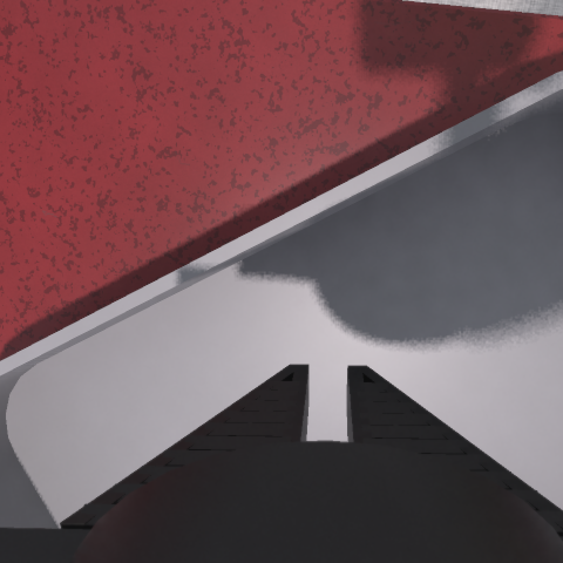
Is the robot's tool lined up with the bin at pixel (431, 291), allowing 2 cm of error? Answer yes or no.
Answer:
no
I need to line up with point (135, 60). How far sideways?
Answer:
8.0 cm to the left
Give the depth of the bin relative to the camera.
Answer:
18.6 cm
